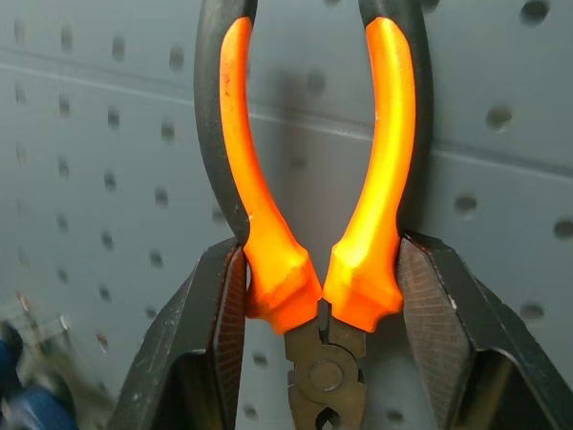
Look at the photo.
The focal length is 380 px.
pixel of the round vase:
Round vase not visible
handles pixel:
(271, 269)
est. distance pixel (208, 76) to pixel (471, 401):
8.2 cm
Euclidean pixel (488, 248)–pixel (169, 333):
8.3 cm
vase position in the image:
No vase in this image
